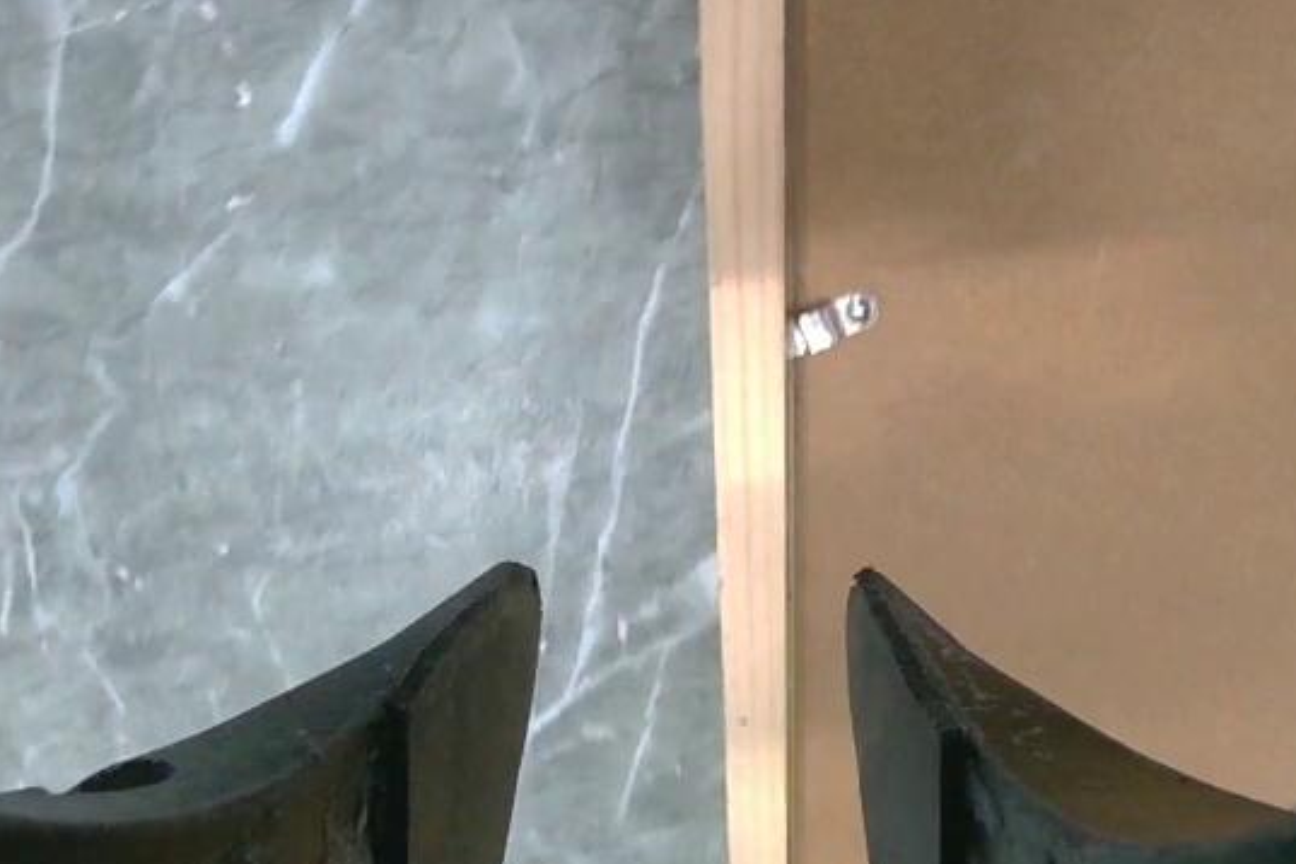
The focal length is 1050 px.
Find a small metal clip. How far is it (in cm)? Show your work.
Location: (843, 317)
Opposite edges: (788, 340), (878, 305)
Apparent size = sqrt((878 - 788)^2 + (340 - 305)^2) = 97 px
Physical size: about 2.0 cm
Depth = focal length * physical size / apparent size = 1050 * 2.0 / 97 = 21.6 cm
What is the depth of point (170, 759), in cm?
7.9
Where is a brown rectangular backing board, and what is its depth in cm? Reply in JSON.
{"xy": [1277, 153], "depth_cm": 19.8}
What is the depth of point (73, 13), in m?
0.195
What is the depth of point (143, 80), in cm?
20.0
